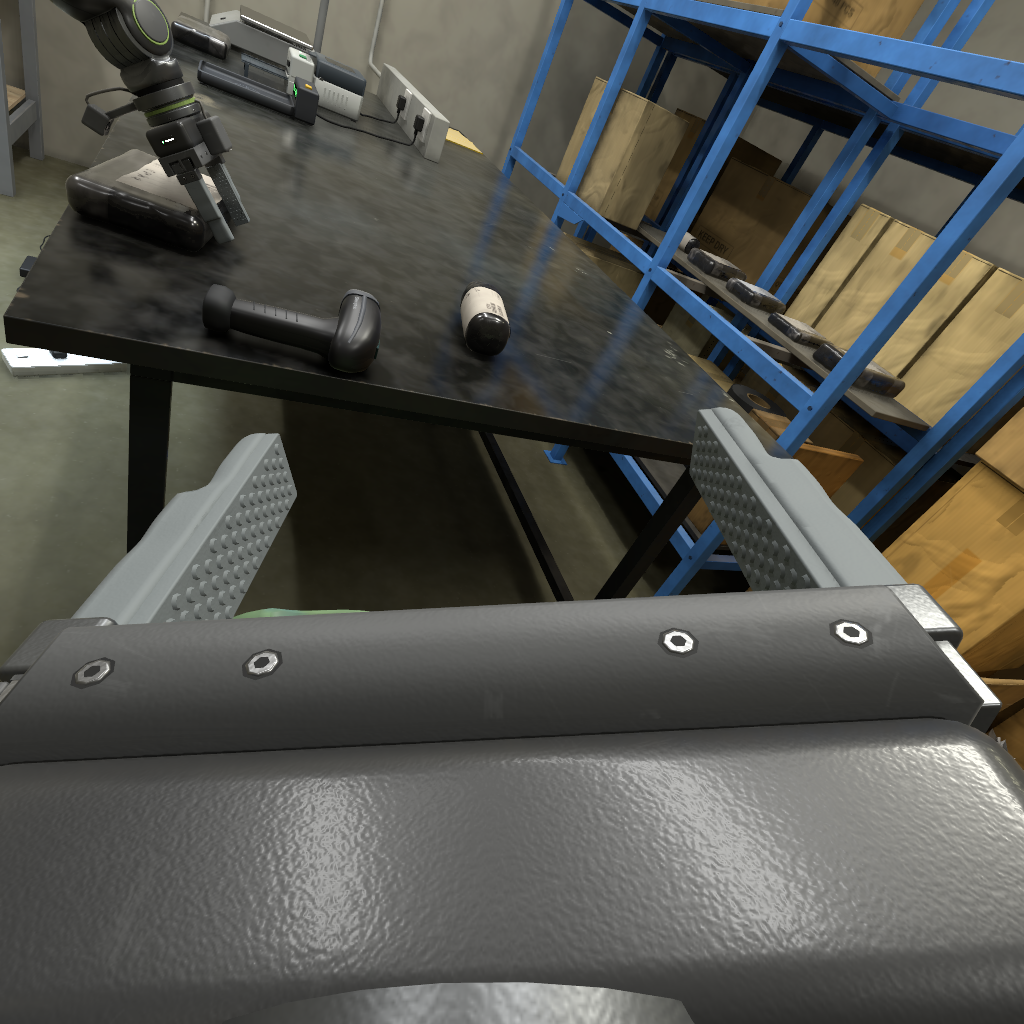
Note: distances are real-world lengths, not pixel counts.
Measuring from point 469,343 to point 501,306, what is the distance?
0.274 feet

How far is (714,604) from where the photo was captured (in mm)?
76

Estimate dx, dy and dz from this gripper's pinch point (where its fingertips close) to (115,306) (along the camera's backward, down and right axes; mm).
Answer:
(-439, -193, -397)

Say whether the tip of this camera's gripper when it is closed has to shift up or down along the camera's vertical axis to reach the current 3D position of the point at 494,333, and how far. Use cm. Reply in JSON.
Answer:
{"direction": "up", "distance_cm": 23.7}

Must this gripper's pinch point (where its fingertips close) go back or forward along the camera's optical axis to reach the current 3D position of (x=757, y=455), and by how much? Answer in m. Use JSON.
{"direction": "back", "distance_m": 0.030}

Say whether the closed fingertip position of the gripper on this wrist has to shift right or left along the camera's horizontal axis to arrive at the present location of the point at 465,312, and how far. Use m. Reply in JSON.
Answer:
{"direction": "left", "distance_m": 0.063}

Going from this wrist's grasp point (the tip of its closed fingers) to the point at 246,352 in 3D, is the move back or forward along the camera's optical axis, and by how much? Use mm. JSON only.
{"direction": "forward", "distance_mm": 469}

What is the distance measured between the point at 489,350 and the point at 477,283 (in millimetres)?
140

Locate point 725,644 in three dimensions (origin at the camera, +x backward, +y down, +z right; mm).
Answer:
(-71, 16, 26)

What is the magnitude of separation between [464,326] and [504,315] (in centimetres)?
6.0

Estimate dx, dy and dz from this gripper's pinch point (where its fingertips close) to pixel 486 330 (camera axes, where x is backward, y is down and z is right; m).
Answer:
(-0.672, -0.240, -0.030)

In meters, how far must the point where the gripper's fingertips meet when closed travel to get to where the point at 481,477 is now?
1.911

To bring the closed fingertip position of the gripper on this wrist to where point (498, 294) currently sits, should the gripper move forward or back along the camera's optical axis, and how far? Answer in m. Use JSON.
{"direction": "forward", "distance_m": 0.753}

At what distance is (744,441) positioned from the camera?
13.9 centimetres

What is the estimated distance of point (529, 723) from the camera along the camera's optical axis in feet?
0.206

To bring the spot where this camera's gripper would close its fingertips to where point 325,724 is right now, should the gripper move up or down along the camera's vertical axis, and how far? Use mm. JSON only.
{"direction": "down", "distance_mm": 39}

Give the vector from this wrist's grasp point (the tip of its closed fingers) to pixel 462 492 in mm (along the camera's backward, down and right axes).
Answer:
(-1794, -48, -158)

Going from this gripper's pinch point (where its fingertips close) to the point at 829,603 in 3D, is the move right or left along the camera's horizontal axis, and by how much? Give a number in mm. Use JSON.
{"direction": "right", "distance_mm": 47}

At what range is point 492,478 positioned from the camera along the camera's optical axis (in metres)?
2.091

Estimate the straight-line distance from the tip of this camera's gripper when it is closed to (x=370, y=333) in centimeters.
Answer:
55.9
